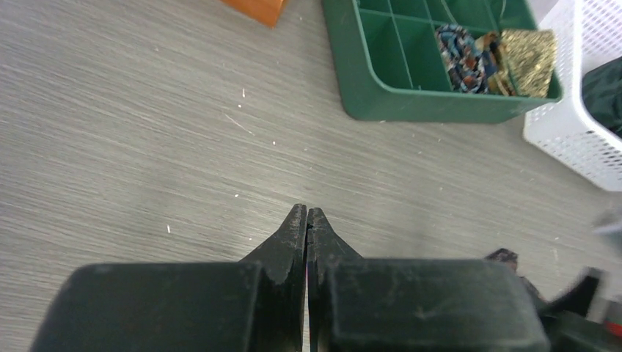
Ignoring left-right and up-down, how far ahead of the fingers along the gripper's axis is the green tray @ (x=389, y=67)?
[a] 49 cm [b] 27 cm
b
Looking at the image, does the green tray sit to the right of the end effector?
[a] No [b] Yes
b
